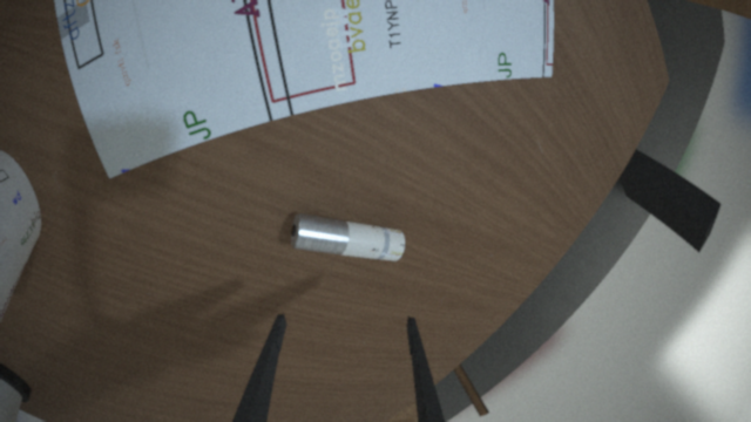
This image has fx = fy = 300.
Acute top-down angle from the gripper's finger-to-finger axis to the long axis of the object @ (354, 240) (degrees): 22
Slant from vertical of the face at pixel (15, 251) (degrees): 6
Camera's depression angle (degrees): 52
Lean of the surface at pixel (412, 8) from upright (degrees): 90
